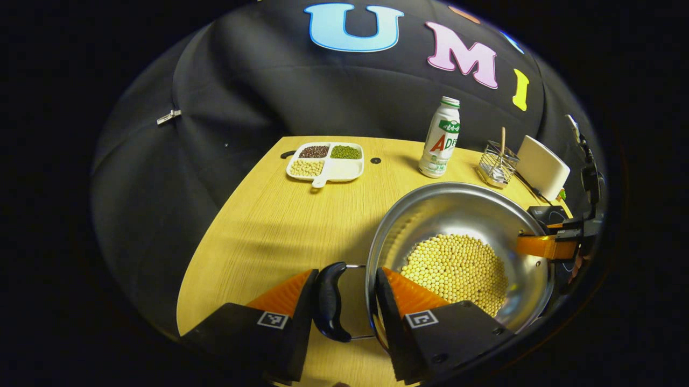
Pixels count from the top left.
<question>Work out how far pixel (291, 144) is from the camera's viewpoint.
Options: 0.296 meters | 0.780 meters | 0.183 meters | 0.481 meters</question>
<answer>0.481 meters</answer>
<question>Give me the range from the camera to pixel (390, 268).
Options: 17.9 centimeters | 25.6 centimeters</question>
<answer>17.9 centimeters</answer>
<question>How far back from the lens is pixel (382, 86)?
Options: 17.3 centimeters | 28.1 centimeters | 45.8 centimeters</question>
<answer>45.8 centimeters</answer>
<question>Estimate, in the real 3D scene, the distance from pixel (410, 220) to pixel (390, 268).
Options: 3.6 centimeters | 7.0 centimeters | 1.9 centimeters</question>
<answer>7.0 centimeters</answer>
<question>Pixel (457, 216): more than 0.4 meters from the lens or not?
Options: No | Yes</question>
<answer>No</answer>
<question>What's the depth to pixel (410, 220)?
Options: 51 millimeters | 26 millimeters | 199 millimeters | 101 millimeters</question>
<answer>199 millimeters</answer>
